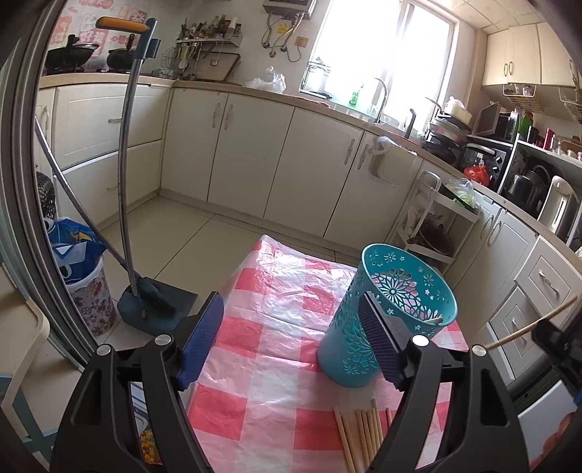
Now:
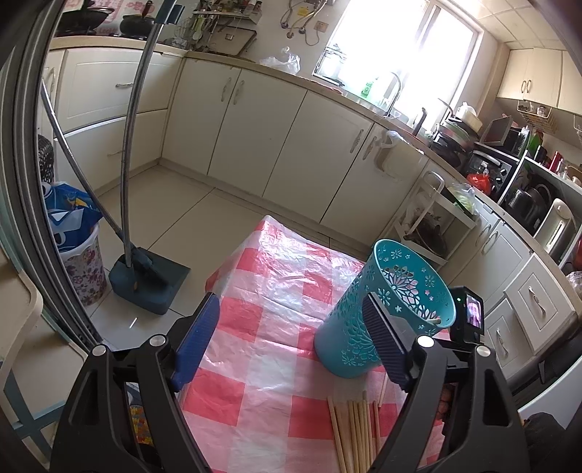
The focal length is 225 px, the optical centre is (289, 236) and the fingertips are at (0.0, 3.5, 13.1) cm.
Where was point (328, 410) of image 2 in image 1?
[335, 421]
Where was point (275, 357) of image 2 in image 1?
[276, 371]
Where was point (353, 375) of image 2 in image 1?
[360, 384]
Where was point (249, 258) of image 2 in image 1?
[247, 278]
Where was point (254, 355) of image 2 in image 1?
[255, 371]
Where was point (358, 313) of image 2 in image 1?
[353, 320]
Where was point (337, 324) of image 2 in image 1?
[335, 333]
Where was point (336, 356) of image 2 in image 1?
[339, 366]
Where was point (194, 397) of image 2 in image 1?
[196, 413]
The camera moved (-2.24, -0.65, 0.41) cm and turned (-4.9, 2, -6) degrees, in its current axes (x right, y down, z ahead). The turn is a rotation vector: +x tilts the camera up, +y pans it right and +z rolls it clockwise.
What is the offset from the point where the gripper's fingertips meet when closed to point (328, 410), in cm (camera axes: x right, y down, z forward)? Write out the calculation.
Same point in image 1: (335, 421)
Lens distortion: too large to triangulate
Depth by eye ≈ 20.9 cm
Right of the camera ≈ 4.7 cm
Down from the camera ≈ 21.2 cm
Offset = (right, down, depth) - fingertips = (4.7, 21.2, 20.9) - (0.0, 3.5, 13.1) = (4.7, 17.7, 7.8) cm
If I closed now, would that point be between the fingertips? no
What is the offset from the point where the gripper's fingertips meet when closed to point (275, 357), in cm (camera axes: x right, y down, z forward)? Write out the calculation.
Same point in image 1: (276, 371)
Lens distortion: too large to triangulate
Depth by eye ≈ 24.7 cm
Right of the camera ≈ -1.8 cm
Down from the camera ≈ 14.9 cm
Offset = (right, down, depth) - fingertips = (-1.8, 14.9, 24.7) - (0.0, 3.5, 13.1) = (-1.8, 11.4, 11.6) cm
If I closed now, would that point be between the fingertips? no
